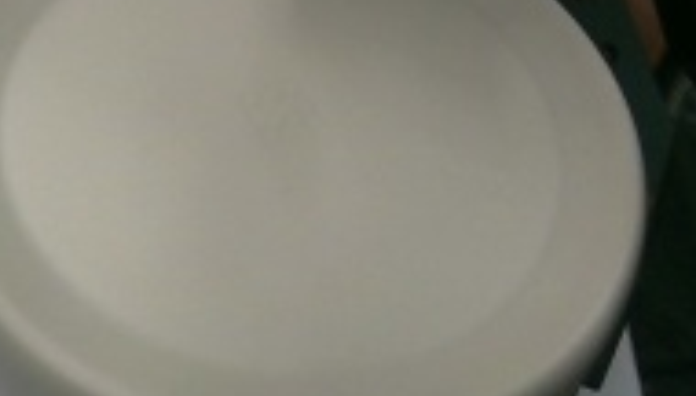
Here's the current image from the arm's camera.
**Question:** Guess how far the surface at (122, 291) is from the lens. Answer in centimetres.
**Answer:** 7.0 cm

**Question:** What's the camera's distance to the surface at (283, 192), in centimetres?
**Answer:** 7.9 cm

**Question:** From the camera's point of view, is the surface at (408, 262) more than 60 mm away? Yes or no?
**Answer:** yes

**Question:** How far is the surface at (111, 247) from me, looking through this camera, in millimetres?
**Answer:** 72 mm

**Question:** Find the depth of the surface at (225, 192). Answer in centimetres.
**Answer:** 7.7 cm

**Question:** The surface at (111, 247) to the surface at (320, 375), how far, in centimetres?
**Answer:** 2.2 cm

